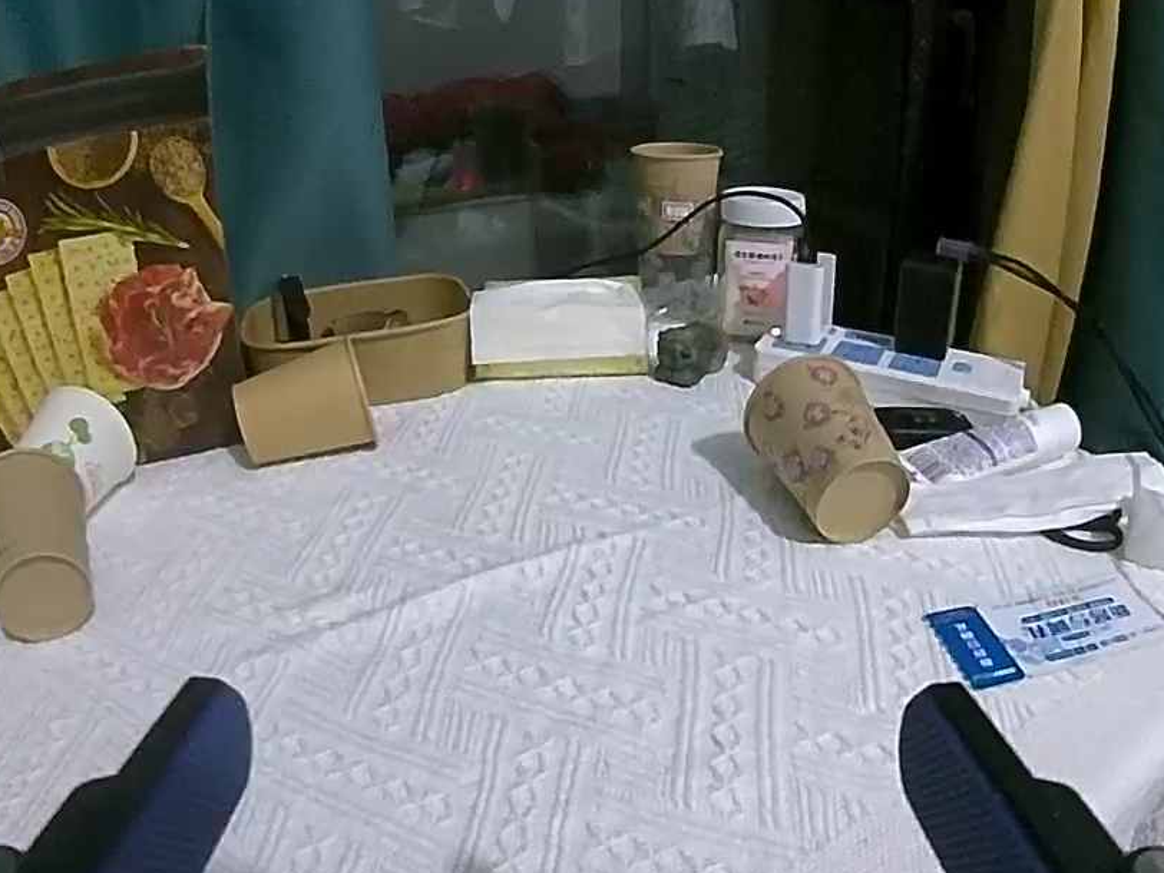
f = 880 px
Operator: If I tell you to grab whichever is farther right in the image, which do you take, the brown paper cup seen at (814, 429) or the white cup seen at (73, 422)?
(A) the white cup
(B) the brown paper cup
Robot: B
Operator: Which half of the photo should I crop off to keep the brown paper cup seen at (814, 429), left or right?
(A) left
(B) right
Robot: A
